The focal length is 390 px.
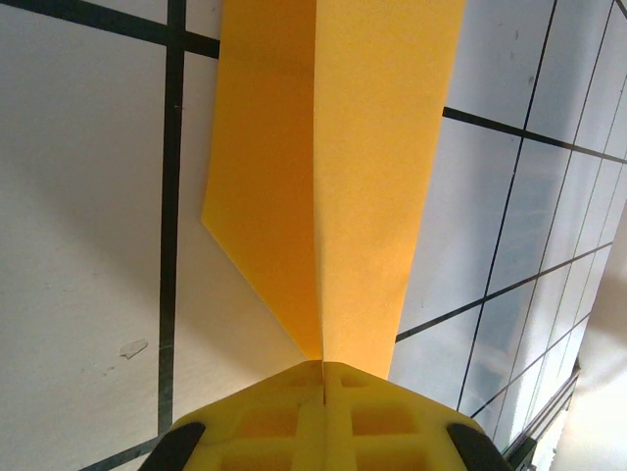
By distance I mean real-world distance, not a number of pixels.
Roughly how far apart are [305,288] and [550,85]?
20.3cm

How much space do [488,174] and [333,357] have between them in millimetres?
127

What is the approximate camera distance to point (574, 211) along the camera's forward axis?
332 millimetres

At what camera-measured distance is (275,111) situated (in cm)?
9.6

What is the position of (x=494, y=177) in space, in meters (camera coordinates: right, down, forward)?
(0.096, -0.032, 0.203)

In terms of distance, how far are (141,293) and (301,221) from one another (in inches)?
1.76

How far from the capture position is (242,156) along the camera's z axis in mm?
94

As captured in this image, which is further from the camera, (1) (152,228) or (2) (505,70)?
(2) (505,70)

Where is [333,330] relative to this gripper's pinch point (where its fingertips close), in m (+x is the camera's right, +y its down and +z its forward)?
(0.006, -0.003, 0.038)

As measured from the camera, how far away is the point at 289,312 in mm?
118

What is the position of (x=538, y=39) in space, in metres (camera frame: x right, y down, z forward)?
(0.116, -0.101, 0.196)

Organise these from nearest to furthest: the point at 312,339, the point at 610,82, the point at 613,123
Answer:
the point at 312,339 → the point at 610,82 → the point at 613,123

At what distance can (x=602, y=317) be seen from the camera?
57.0cm

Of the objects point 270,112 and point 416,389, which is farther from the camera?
point 416,389

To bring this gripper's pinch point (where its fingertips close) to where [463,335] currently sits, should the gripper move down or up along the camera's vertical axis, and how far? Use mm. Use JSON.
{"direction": "down", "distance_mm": 24}

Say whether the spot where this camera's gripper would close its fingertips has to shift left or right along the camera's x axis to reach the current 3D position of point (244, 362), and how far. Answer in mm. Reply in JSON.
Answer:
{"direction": "left", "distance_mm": 22}

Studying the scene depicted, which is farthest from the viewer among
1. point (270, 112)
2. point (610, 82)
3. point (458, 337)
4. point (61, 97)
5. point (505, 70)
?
point (610, 82)

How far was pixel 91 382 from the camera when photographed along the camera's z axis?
87 mm

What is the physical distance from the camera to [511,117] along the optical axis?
19.9cm

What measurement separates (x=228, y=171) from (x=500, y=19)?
147 millimetres

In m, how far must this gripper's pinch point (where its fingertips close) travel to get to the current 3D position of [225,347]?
0.031

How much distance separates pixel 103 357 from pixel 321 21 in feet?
0.315

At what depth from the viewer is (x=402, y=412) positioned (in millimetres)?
70

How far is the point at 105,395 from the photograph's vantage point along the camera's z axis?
9.0 centimetres

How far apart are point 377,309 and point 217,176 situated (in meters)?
0.083

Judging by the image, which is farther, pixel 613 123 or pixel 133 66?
pixel 613 123

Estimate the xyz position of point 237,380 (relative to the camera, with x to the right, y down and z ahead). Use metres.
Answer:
(-0.022, 0.043, 0.117)
